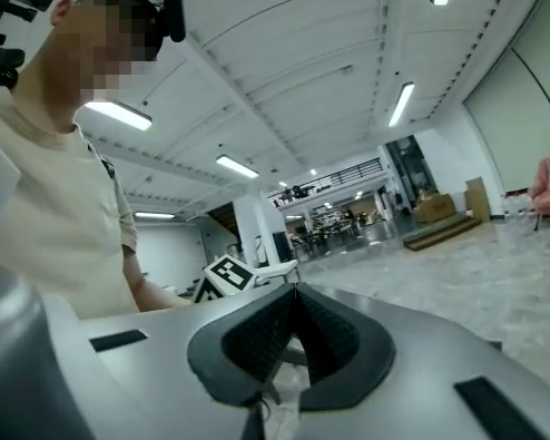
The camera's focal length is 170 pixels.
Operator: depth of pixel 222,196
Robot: Pixel 222,196 appears at a camera distance of 5.05 m.
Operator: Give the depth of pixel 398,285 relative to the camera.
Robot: The distance from the camera to pixel 398,285 comes out to 1.91 m.
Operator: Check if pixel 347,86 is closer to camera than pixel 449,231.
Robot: yep
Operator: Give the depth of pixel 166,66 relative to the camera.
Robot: The distance from the camera to pixel 166,66 comes out to 1.10 m.
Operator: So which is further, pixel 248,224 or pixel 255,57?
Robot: Between pixel 255,57 and pixel 248,224, the one that lies farther from the camera is pixel 248,224.
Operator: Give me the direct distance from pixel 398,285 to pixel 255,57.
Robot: distance from pixel 398,285 to pixel 255,57 is roughly 3.26 m
